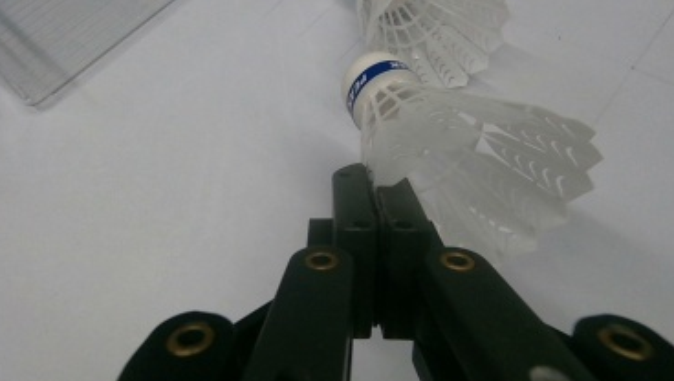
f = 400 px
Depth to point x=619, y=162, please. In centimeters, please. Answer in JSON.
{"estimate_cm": 16.4}

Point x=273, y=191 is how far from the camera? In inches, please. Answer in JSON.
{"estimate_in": 7.1}

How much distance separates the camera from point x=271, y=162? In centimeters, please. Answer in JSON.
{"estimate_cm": 18.8}

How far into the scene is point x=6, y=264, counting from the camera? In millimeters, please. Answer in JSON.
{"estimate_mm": 184}

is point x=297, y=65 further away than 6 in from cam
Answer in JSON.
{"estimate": true}

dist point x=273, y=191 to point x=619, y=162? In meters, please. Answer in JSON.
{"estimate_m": 0.147}

